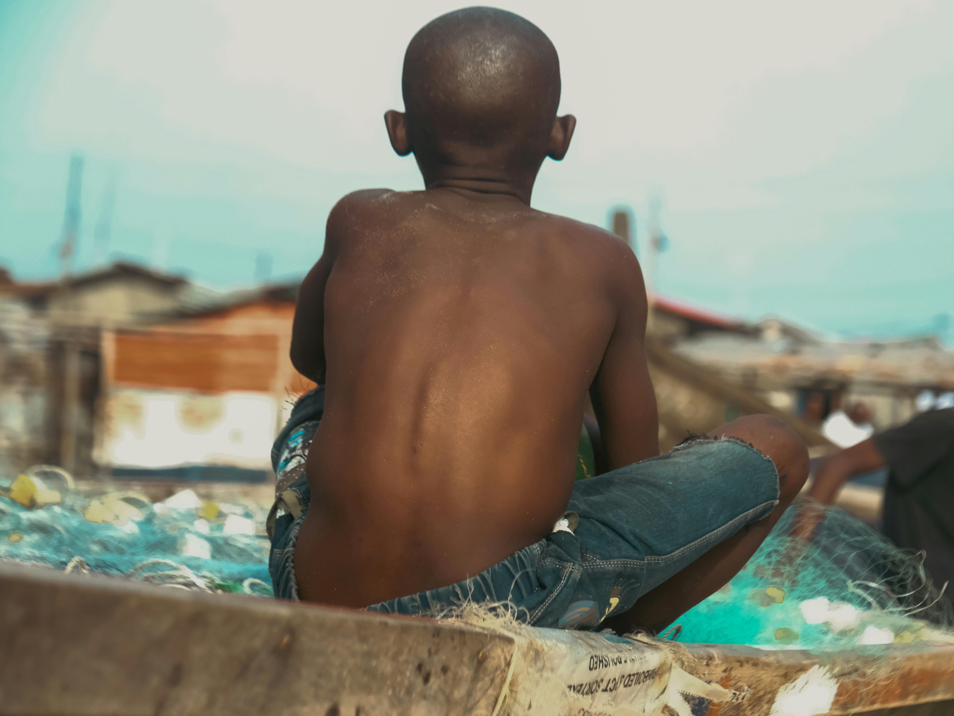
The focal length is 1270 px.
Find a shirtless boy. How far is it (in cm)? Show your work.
Pixel: (498, 382)
Edge pixels: (413, 39), (565, 627)
Apparent size = sqrt((565 - 413)^2 + (627 - 39)^2) = 607 px
True size ≈ 62.2 cm
Distance from the camera = focal length * true size / apparent size = 1270 * 62.2 / 607 = 130.1 cm
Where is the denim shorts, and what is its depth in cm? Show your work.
Pixel: (585, 541)
Edge pixels: (273, 550), (776, 501)
Apparent size = sqrt((776 - 273)^2 + (550 - 501)^2) = 505 px
True size ≈ 52.3 cm
Distance from the camera = focal length * true size / apparent size = 1270 * 52.3 / 505 = 131.5 cm
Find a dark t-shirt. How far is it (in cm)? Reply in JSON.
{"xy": [947, 504], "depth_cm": 245.9}
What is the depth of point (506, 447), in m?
1.245
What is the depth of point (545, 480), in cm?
126.7
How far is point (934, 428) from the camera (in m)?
2.449
